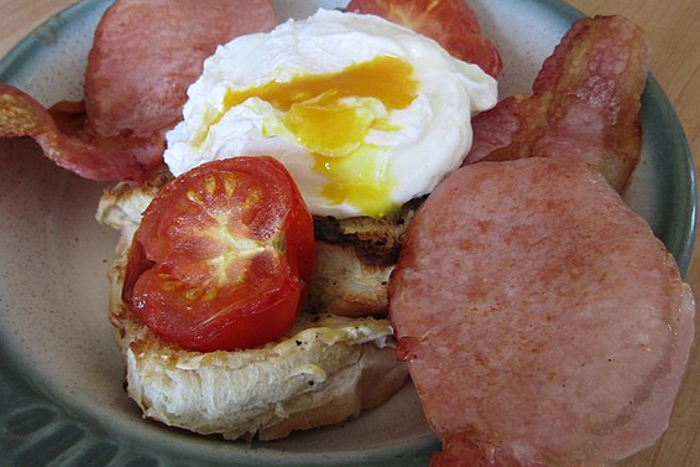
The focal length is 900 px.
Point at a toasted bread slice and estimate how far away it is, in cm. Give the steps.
Pixel: (255, 375)
Endpoints: (109, 309), (381, 403)
Span in the image = √((381 − 109)² + (403 − 309)²) = 288 px
Real span ≈ 6.9 cm
Depth = focal length × real span / span in the image = 900 × 6.9 / 288 = 21.6 cm
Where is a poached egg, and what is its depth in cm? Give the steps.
Pixel: (335, 109)
Endpoints: (184, 107), (494, 104)
Span in the image = √((494 − 184)² + (107 − 104)²) = 310 px
Real span ≈ 8.4 cm
Depth = focal length × real span / span in the image = 900 × 8.4 / 310 = 24.4 cm
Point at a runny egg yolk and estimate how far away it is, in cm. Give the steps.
Pixel: (343, 125)
Endpoints: (296, 78), (395, 207)
Span in the image = √((395 − 296)² + (207 − 78)²) = 163 px
Real span ≈ 4.3 cm
Depth = focal length × real span / span in the image = 900 × 4.3 / 163 = 23.7 cm
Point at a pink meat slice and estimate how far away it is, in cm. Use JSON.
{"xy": [538, 328], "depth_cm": 20.2}
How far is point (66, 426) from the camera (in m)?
0.198
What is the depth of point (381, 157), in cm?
23.8
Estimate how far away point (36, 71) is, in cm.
28.8
